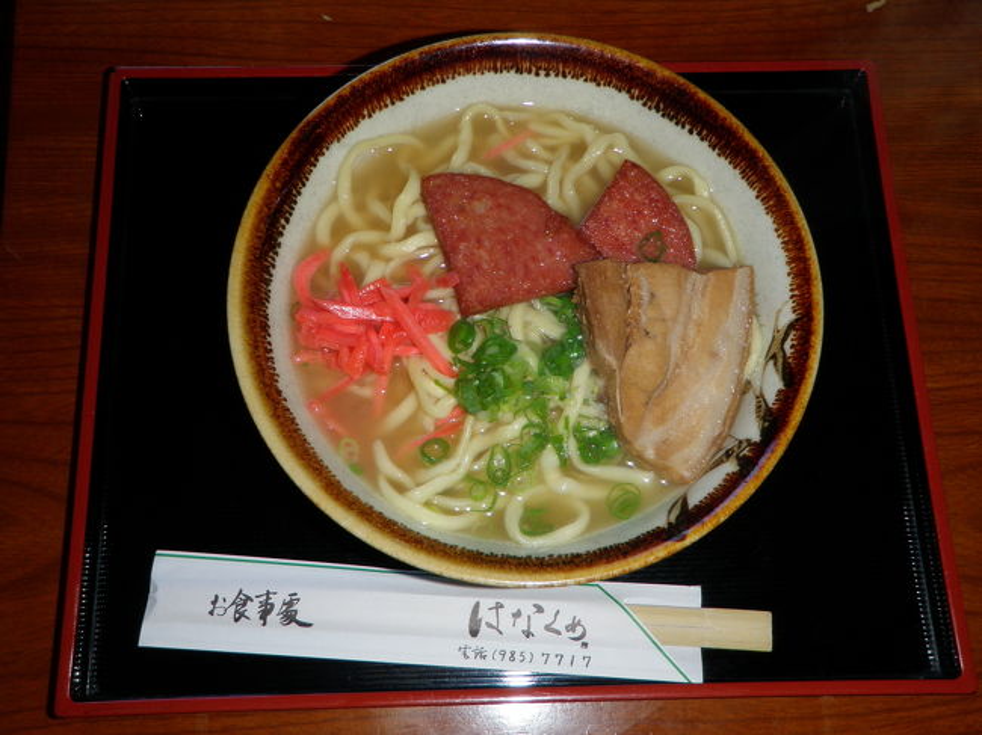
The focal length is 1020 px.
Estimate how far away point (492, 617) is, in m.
0.35
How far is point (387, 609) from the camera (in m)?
0.35
